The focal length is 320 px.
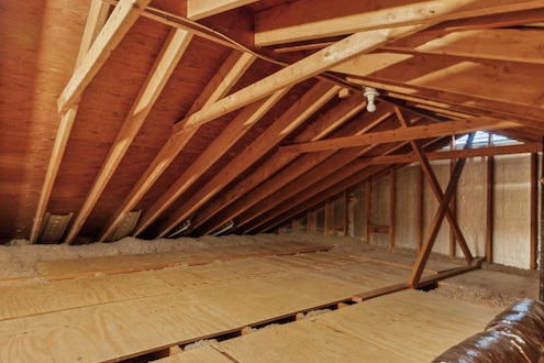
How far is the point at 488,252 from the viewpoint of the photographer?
489cm

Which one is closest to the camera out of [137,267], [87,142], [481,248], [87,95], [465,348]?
[465,348]

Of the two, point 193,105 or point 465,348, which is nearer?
point 465,348

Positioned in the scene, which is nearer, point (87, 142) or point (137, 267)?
point (87, 142)

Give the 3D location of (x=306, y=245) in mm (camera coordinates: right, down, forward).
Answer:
(627, 1190, 5889)

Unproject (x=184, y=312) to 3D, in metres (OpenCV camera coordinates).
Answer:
(-0.68, 1.02, 2.45)

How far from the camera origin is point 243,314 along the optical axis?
248 centimetres

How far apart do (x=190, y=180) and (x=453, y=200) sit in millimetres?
4297

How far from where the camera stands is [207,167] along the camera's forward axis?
3546 mm

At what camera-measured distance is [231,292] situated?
3.03 metres

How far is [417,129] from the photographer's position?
309 centimetres

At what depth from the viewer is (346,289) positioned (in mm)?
3240

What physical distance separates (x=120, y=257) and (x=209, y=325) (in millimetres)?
2632

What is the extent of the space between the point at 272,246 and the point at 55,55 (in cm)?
430

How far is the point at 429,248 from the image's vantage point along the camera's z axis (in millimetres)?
3466

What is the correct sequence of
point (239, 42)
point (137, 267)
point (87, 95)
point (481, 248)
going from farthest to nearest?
point (481, 248) → point (137, 267) → point (87, 95) → point (239, 42)

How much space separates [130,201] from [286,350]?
2792 millimetres

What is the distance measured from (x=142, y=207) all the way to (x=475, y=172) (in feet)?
16.8

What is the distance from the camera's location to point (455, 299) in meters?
3.12

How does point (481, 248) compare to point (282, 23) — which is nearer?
point (282, 23)

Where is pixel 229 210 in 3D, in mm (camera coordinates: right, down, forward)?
(-715, 490, 5340)

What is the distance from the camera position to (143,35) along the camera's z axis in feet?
7.16

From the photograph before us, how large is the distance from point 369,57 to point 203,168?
2.15m
